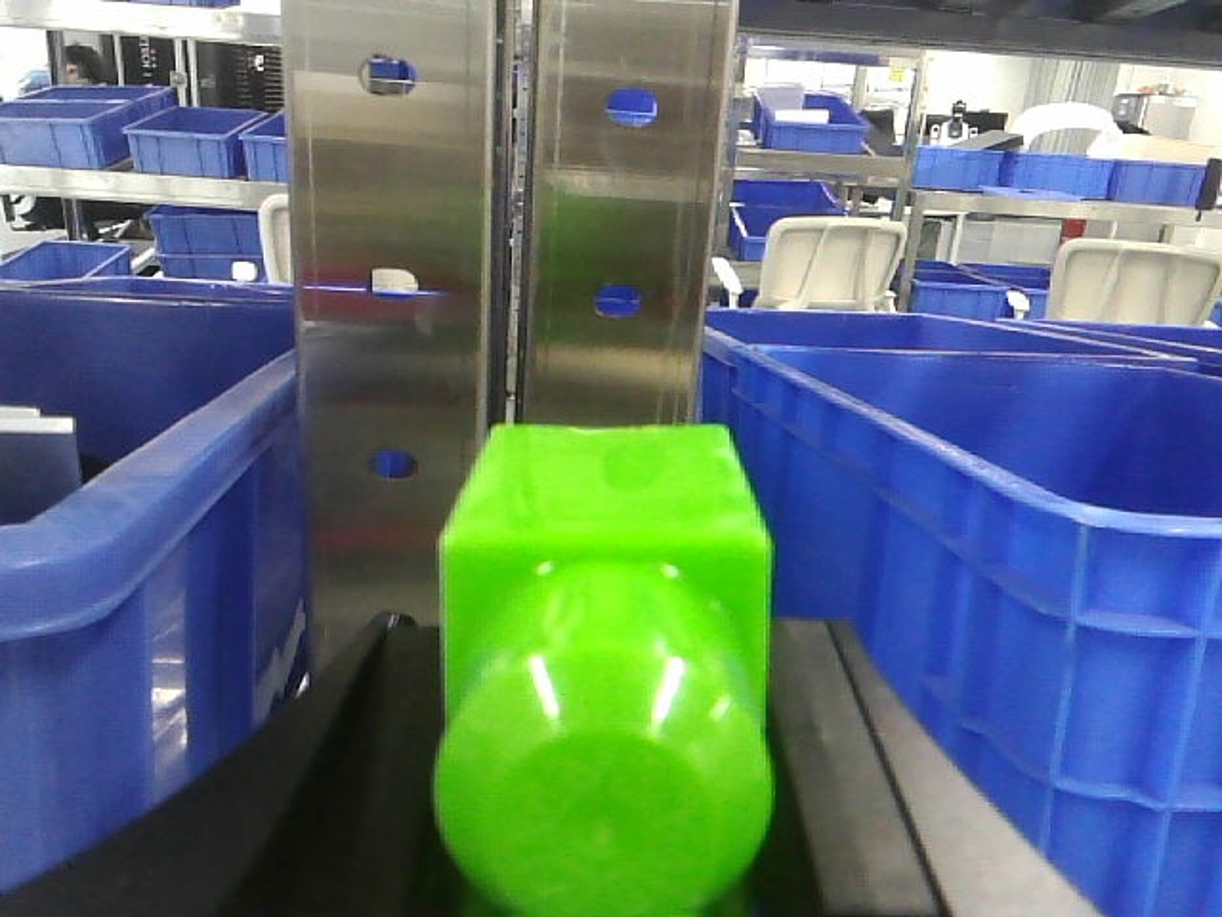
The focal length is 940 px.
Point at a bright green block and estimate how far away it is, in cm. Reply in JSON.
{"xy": [604, 774], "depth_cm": 7.7}
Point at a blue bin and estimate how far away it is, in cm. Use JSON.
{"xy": [134, 554], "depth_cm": 18.1}
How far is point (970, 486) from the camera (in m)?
0.287
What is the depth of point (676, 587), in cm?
9.0
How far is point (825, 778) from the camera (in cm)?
8.1
